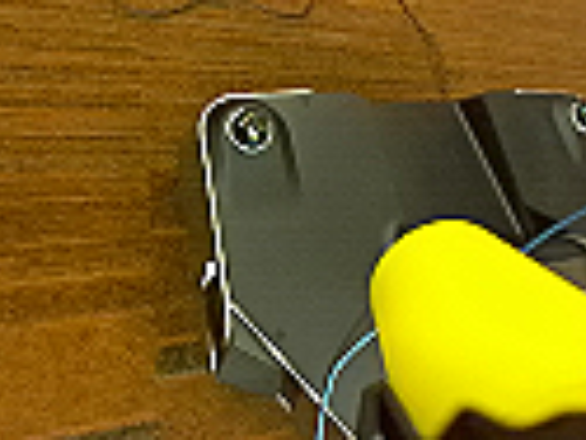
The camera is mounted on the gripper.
Tell me the distance from the viewpoint to the point at (555, 344). Use inches. Digits only.
Answer: 3.7
Depth reading at the yellow bowl located at (508, 339), in inches? Digits only.
Answer: 4.0
The point at (382, 390) is how far from the camera, in inches? Digits only.
Answer: 5.2
How much distance separates the camera from the point at (461, 367), in inches? Digits only.
Answer: 4.2
What's the distance from my viewpoint to the point at (166, 269), in inches? Digits only.
Answer: 28.0
